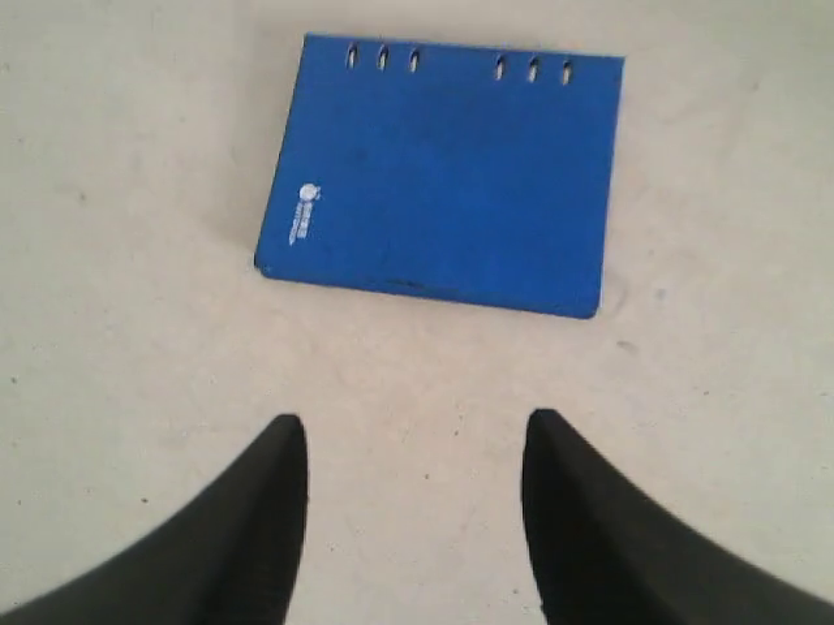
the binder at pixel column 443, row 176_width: 18.8cm
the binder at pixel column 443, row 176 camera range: 36.0cm
